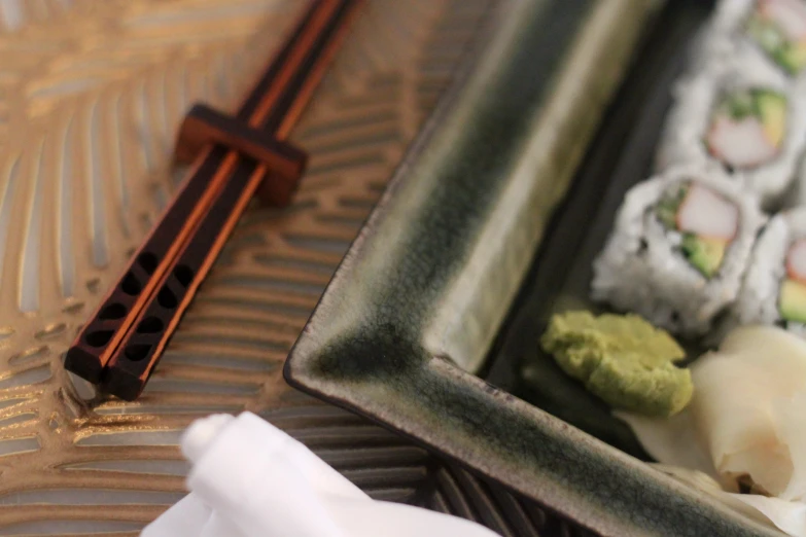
**please estimate depth for the wasabi mound at x=621, y=361
Use a full sentence.**
The wasabi mound at x=621, y=361 lies at roughly 22.5 cm from the camera.

**Give me the depth of the avocado slice at x=772, y=115. Use a full sentence.**
From where the picture was taken, the avocado slice at x=772, y=115 is about 27.4 cm away.

**Along the viewing direction, how far away is the sushi roll at x=678, y=249? Use a full sentence.**
Looking through the camera, the sushi roll at x=678, y=249 is about 25.2 cm away.

**Find the distance between the point at x=95, y=8 and the camera. Use a full sentence.**
Measured from the camera, the point at x=95, y=8 is 27.2 cm away.

**Looking at this photo, is the point at x=672, y=322 or the point at x=334, y=312 farther from where the picture was taken? Use a full sentence.**
Comparing the point at x=672, y=322 with the point at x=334, y=312, the object at greater depth is the point at x=672, y=322.

**How far back from the lens is the point at x=480, y=323? Use a full sentence.**
The point at x=480, y=323 sits 22.7 cm from the camera.

